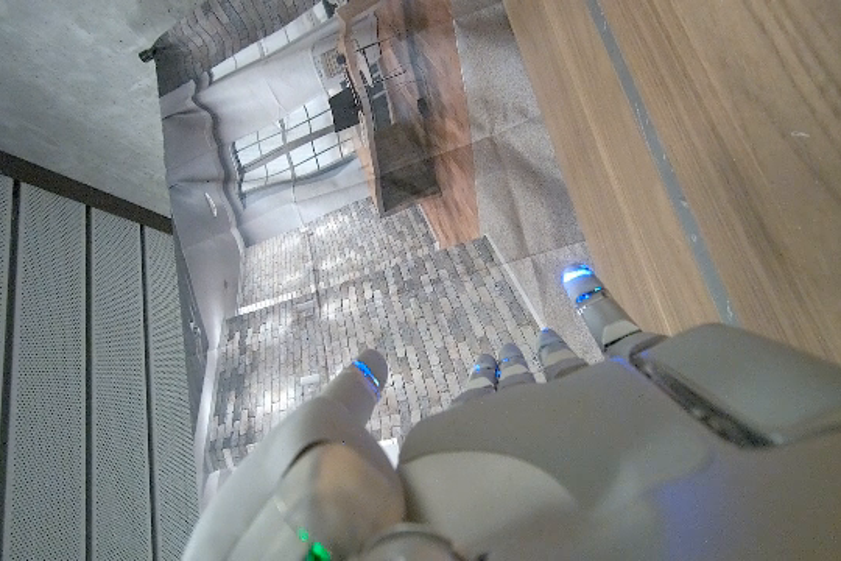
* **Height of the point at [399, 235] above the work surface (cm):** 28.4
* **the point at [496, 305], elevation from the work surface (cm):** 14.9
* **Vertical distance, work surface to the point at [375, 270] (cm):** 34.4
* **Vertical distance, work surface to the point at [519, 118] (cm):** 2.9
